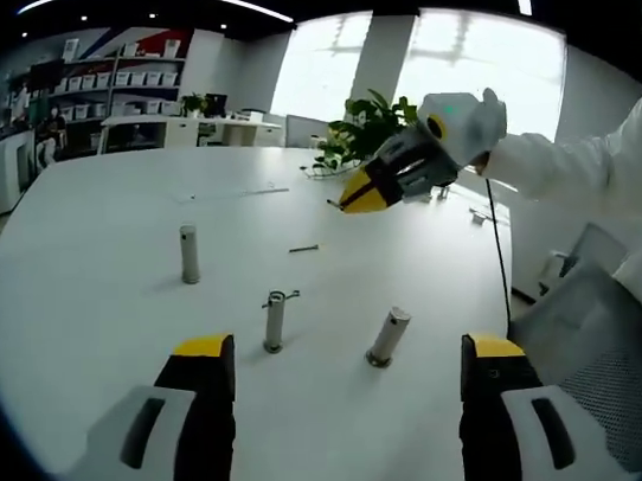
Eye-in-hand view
Query: How far from the camera would you say the spot at pixel (186, 245) is in m?
Result: 0.24
Query: What's the distance from my viewpoint to the spot at pixel (290, 38) in m?
Result: 3.33
Query: what is distance of the spot at pixel (415, 72) to the camera
In m, please.
Result: 2.13
Query: Compared to the spot at pixel (267, 185), how much farther from the lens is the spot at pixel (190, 132) in m?
Result: 1.73
Query: Tell me the distance from the viewpoint to the spot at pixel (476, 243). In m, please.
Result: 0.60
